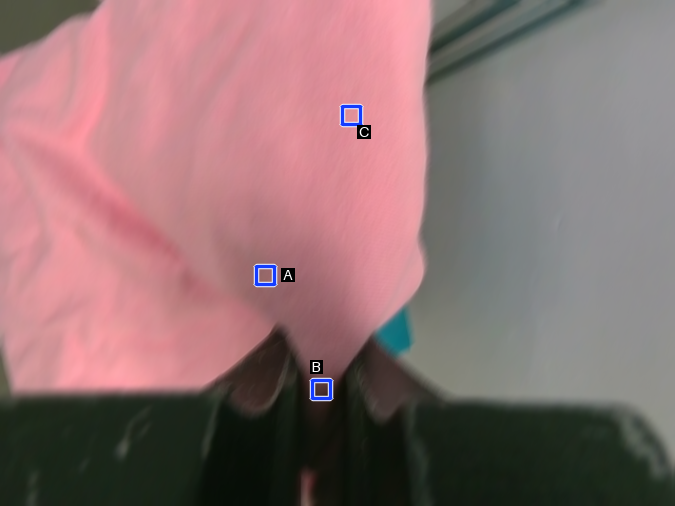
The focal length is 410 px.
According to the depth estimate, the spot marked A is 109 mm from the camera.
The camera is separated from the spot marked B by 79 mm.
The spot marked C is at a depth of 97 mm.
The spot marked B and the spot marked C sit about 62 mm from each other.
